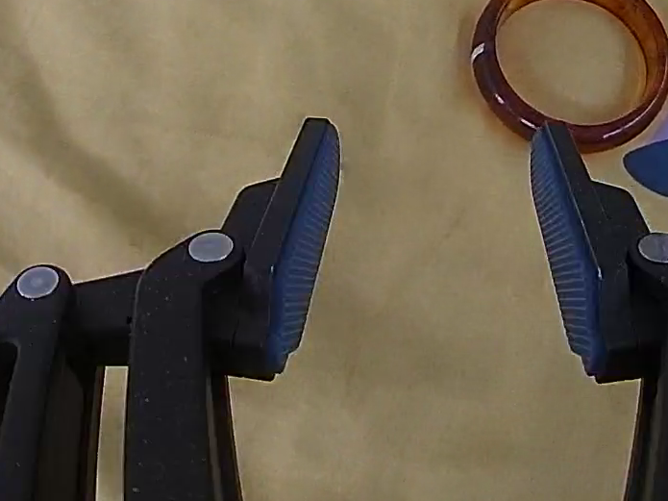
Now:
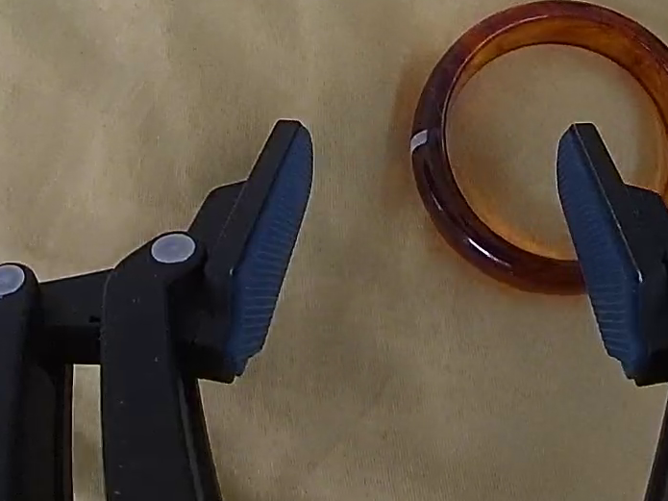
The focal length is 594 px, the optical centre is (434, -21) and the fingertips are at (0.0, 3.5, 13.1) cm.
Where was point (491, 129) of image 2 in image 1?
[524, 49]
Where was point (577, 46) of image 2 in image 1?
out of view
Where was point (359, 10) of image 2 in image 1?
out of view
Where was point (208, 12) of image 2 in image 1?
out of view
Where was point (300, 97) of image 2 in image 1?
[397, 29]
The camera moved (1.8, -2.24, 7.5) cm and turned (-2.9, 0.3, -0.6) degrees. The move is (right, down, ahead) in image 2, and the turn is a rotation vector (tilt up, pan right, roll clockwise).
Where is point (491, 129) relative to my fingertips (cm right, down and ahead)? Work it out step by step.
In image 1: (524, 49)
Lens distortion: small
Without the rotation = (524, 49) rotated by (2.9, -0.3, 0.6) degrees = (520, 20)
Parallax in y = 20 - 129 = -109 px
Pixels from centre = 20 - (-21) = 41 px
Depth = (focal length * move down - pixels from centre * move ahead) / parallax = (594 * (-2.24) - 41 * 7.5) / (-109) = (-1330.56 - 307.5) / (-109) = -1638.06 / (-109) = 15.0 cm
Right of the camera = (x - centre x) * depth / focal length = (491 - 434) * 15.0 / 594 = 1.4 cm
Down from the camera = (y - centre y) * depth / focal length = (129 - (-21)) * 15.0 / 594 = 3.8 cm
Offset = (right, down, depth) - fingertips = (1.4, 3.8, 15.0) - (0.0, 3.5, 13.1) = (1.4, 0.3, 1.9) cm
Between the fingers? no
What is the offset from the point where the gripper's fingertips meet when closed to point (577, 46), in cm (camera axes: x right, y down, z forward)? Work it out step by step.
In image 1: out of view, so can't triangulate
Depth by eye ~ 15.6 cm
Right of the camera = (x - centre x) * depth / focal length = (577 - 434) * 15.6 / 594 = 3.8 cm
Down from the camera = (y - centre y) * depth / focal length = (46 - (-21)) * 15.6 / 594 = 1.8 cm
Offset = (right, down, depth) - fingertips = (3.8, 1.8, 15.6) - (0.0, 3.5, 13.1) = (3.8, -1.7, 2.5) cm
Between the fingers? no
